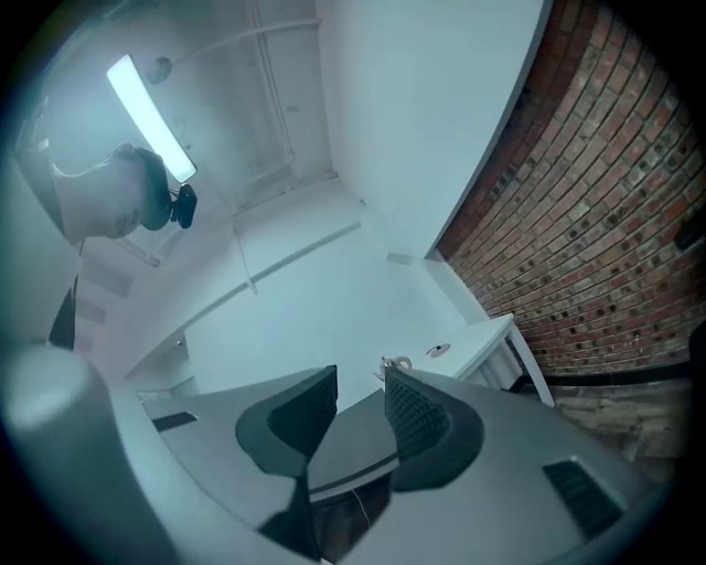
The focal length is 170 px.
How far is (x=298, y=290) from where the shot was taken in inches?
55.80

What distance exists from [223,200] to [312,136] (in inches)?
51.08

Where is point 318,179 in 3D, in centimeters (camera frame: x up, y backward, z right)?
(130.9, -184.8, -45.5)

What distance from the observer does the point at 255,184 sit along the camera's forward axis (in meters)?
1.698

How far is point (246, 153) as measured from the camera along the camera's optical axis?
136.0 cm

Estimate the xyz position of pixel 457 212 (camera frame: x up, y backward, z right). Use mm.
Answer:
(467, -933, 667)

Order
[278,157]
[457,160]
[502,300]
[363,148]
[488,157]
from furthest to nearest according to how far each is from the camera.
[278,157]
[363,148]
[502,300]
[457,160]
[488,157]

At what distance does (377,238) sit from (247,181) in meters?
1.735

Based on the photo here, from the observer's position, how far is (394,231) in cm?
142.6

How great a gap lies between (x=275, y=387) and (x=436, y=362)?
107.0cm

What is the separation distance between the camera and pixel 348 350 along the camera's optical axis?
1.220 meters

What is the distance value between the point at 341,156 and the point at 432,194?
1.237 metres

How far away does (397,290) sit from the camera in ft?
4.536

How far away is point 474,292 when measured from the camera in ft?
3.669

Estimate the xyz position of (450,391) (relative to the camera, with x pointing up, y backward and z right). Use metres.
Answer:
(-0.050, -0.063, 0.045)

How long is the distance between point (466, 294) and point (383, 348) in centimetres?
78.2

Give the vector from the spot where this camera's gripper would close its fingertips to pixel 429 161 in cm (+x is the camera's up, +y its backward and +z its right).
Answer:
(73.3, -64.7, 42.2)

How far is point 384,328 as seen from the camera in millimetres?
1272

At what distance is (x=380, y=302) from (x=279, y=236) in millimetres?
1183

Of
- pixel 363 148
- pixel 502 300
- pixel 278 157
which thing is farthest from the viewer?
pixel 278 157

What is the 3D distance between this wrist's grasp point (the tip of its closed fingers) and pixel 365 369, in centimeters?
120.8

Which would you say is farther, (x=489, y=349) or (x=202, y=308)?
(x=202, y=308)

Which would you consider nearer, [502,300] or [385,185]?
[502,300]

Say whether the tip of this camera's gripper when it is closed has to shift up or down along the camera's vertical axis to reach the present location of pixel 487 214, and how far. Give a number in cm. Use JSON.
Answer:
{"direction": "up", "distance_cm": 44.5}

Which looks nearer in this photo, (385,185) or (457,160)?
(457,160)

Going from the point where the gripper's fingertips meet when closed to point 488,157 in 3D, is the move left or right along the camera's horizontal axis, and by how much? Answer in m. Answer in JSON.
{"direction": "right", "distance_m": 0.602}

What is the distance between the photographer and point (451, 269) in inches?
49.22
